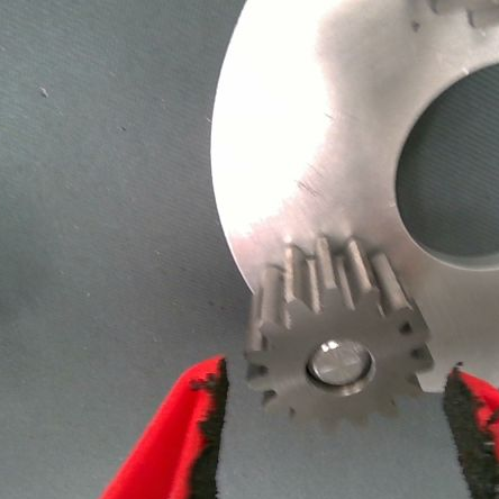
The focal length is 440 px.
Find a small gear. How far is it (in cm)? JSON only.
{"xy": [336, 347], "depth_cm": 9.5}
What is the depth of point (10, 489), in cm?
16.8
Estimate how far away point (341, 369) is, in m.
0.097
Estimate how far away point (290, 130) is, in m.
0.102
